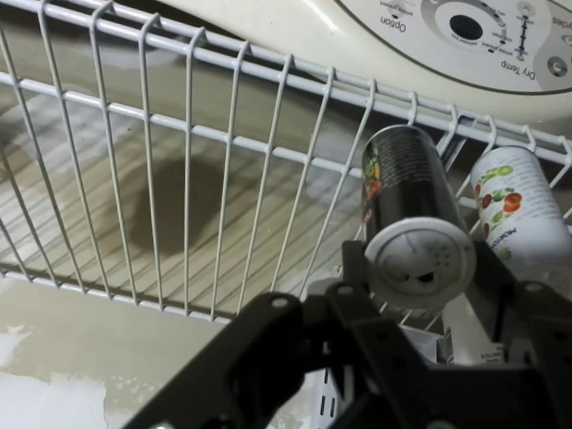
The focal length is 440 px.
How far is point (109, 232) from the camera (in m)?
0.513
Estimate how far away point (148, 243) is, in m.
0.516
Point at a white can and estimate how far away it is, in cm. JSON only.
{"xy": [526, 233], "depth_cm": 21.0}
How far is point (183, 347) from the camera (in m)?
0.446
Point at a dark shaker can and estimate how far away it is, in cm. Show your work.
Location: (420, 249)
Edge pixels: (364, 219), (459, 214)
Size in the image = √((459 − 364)² + (219 − 214)²) = 95 px
True size ≈ 3.5 cm
Distance from the camera = focal length × true size / size in the image = 440 × 3.5 / 95 = 16.2 cm
